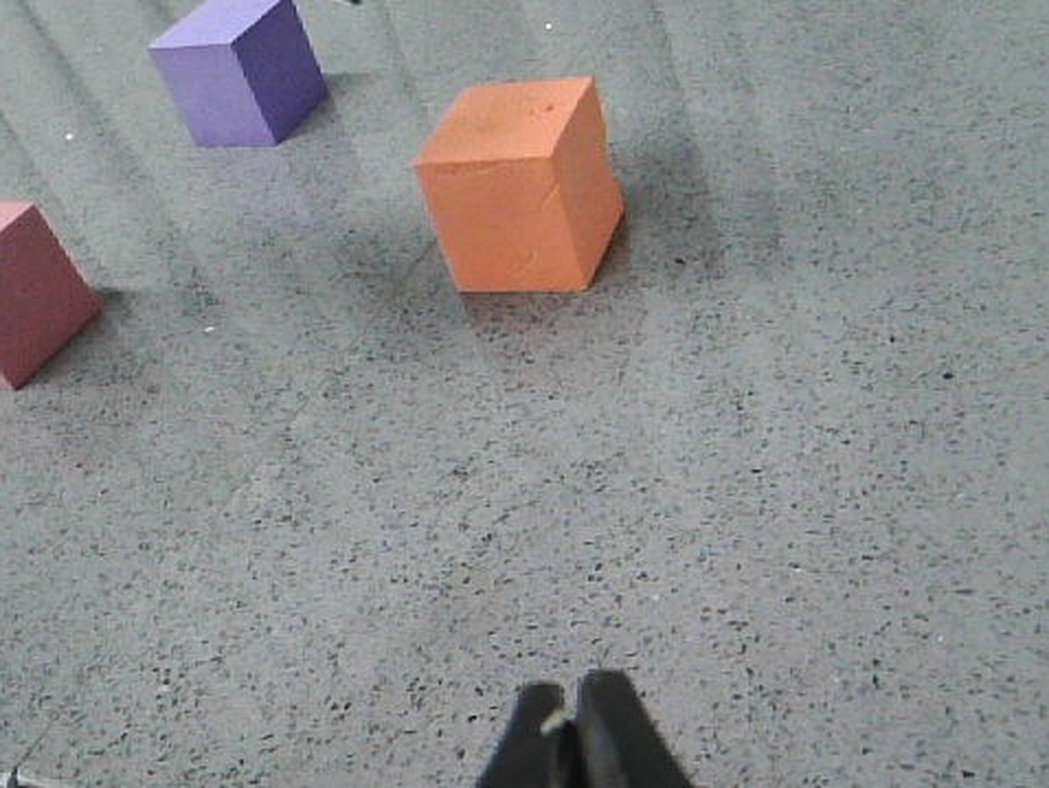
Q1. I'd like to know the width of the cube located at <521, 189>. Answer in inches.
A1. Maybe 3 in.

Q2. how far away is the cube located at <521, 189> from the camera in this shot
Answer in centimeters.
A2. Close to 42 cm.

